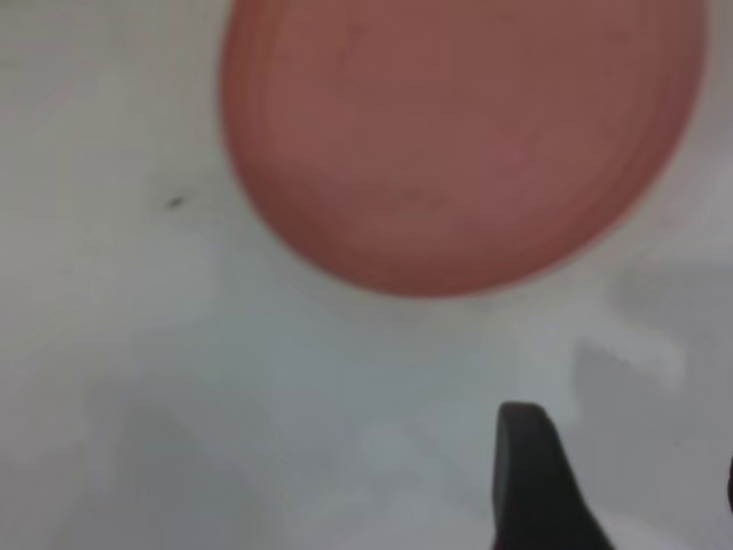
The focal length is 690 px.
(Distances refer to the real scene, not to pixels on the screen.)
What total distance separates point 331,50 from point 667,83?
0.145 meters

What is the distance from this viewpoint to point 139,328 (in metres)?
0.345

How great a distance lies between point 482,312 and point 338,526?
0.369ft

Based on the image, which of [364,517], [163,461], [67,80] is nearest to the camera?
[364,517]

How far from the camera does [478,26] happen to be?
30.6 centimetres

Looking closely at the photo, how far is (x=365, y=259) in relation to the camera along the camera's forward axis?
1.014ft

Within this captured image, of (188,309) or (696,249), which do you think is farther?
(188,309)

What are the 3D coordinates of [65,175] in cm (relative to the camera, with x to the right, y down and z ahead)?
(-15.3, -5.5, 36.6)

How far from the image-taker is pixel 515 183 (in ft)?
0.963

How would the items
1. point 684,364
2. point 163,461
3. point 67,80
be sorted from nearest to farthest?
point 684,364, point 163,461, point 67,80

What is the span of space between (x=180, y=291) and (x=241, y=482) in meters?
0.095

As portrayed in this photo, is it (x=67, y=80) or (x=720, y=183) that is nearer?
(x=720, y=183)

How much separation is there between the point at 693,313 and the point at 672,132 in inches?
2.82

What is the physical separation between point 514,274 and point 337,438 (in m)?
0.106

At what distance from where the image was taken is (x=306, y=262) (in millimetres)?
321

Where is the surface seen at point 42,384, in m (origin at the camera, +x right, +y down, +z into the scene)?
(-0.162, 0.053, 0.359)

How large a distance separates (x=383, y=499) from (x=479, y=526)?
0.137 feet

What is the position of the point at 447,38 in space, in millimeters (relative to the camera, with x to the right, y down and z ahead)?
(38, -107, 309)

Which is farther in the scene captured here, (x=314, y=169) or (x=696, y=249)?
(x=314, y=169)

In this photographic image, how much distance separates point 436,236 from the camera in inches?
11.84

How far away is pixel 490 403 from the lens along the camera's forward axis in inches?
11.44

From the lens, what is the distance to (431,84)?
0.309 m

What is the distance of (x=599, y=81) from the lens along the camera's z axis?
11.33 inches
